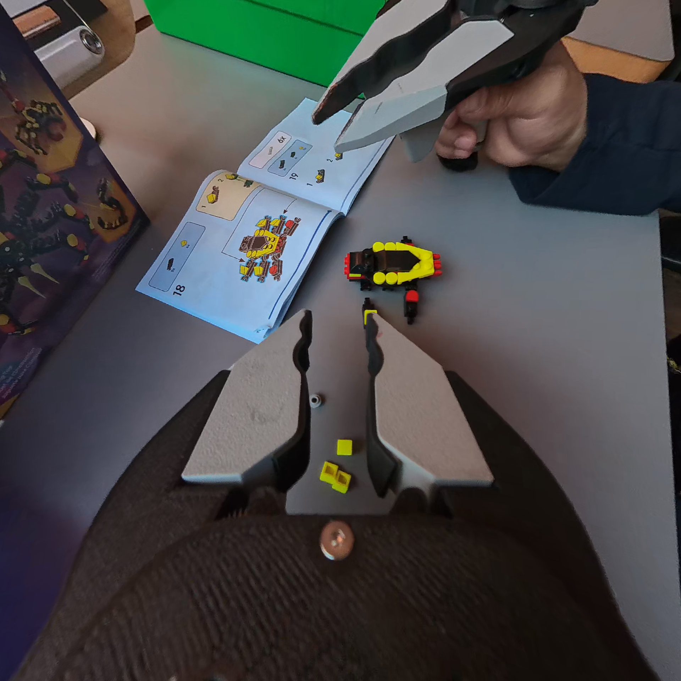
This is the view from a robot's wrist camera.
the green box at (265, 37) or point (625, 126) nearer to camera Looks like point (625, 126).
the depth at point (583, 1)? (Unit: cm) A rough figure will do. Somewhere near 14 cm.
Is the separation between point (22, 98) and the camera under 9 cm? No.
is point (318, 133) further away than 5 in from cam Yes.
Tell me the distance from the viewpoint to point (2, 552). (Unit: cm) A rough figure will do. Close to 14 cm.
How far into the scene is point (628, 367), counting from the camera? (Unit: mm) I'd estimate 194 mm.
